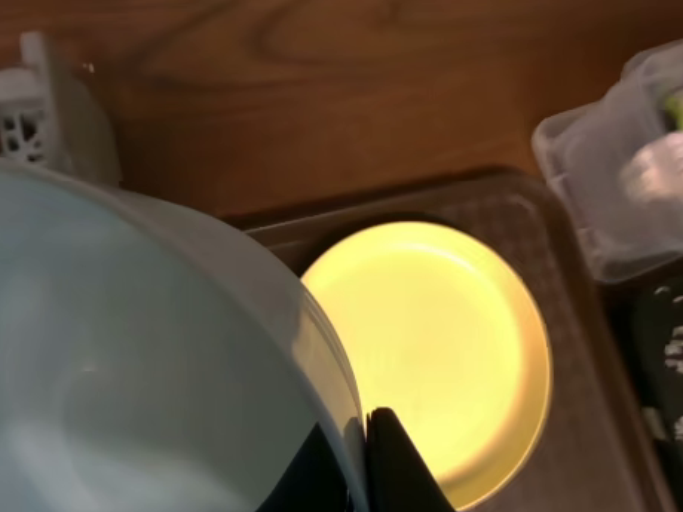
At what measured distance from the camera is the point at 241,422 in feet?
0.39

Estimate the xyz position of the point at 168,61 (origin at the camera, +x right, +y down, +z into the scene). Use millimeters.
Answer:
(-122, -138, 346)

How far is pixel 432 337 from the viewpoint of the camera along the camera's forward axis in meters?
0.33

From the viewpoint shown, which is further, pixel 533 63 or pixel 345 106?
pixel 533 63

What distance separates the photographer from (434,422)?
12.55 inches

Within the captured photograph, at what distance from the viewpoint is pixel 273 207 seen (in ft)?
1.10

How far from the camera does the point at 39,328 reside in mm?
121

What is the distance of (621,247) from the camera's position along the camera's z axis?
14.67 inches

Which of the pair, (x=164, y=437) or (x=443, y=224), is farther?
(x=443, y=224)

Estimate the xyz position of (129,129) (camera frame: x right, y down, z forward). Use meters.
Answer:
(-0.143, -0.085, 0.331)

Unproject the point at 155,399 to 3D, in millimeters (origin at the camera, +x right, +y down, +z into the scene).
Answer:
(-47, 36, 122)

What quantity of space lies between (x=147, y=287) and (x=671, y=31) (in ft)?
1.73

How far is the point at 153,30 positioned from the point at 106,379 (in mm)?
306

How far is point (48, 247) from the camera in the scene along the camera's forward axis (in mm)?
114

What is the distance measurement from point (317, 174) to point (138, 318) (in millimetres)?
241

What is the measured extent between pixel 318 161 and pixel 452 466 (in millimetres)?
228

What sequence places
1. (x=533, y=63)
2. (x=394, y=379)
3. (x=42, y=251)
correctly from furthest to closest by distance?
(x=533, y=63) > (x=394, y=379) > (x=42, y=251)

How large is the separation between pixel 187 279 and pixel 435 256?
0.25m

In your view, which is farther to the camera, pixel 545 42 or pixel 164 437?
pixel 545 42

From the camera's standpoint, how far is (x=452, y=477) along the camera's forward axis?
30.8cm

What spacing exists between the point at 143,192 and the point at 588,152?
0.34 meters

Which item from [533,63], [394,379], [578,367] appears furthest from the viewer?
[533,63]

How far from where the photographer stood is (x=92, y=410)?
0.405 feet
